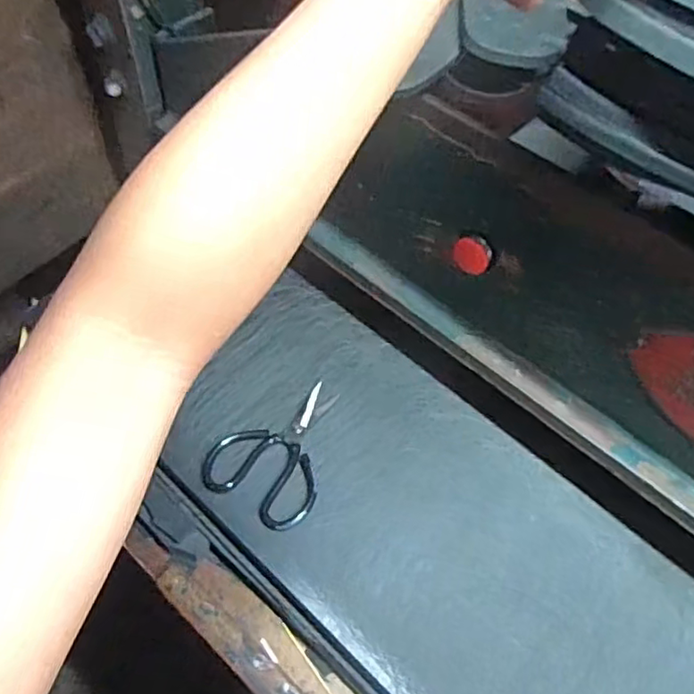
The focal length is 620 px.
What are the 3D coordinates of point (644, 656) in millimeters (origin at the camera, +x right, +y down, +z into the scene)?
(292, 306, 588)

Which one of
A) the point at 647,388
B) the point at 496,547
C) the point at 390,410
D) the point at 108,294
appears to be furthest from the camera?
the point at 390,410

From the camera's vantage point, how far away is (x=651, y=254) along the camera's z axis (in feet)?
1.764

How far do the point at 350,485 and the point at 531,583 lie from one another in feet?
0.709

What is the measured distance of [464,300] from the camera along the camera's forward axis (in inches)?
26.88

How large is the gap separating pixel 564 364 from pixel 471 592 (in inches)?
9.78

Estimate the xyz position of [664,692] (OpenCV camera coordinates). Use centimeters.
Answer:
(30.5, 33.4, 57.0)

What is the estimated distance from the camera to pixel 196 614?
61.7 cm

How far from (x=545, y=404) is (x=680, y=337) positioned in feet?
0.512

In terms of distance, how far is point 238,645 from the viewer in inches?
23.49

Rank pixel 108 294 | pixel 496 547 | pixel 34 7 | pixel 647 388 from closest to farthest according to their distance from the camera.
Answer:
pixel 108 294 → pixel 647 388 → pixel 496 547 → pixel 34 7

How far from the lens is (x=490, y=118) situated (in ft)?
1.947

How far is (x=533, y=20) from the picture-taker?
22.77 inches

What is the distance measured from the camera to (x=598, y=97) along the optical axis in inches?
16.99

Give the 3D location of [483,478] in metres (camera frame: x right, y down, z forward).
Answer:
(0.154, 0.154, 0.697)

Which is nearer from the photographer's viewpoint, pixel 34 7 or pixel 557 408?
pixel 557 408

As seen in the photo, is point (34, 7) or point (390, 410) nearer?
point (390, 410)

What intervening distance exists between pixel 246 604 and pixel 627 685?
39.5cm

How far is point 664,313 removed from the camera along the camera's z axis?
1.774 ft

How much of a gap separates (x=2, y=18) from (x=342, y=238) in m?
0.554

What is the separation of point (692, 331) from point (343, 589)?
1.293 ft

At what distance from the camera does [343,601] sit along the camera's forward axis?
60.9 centimetres

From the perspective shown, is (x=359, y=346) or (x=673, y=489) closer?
(x=673, y=489)
